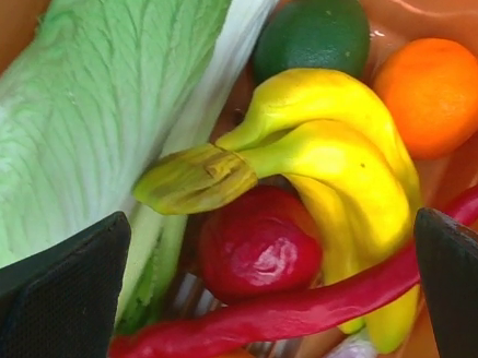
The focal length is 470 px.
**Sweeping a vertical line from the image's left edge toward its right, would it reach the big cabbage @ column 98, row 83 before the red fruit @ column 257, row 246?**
yes

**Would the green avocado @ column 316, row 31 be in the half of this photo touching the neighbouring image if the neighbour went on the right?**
yes

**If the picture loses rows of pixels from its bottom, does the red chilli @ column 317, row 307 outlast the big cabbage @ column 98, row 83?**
no

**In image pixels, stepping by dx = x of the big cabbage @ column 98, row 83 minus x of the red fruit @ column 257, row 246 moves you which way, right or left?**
left

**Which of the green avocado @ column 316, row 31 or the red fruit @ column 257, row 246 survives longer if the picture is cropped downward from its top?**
the red fruit

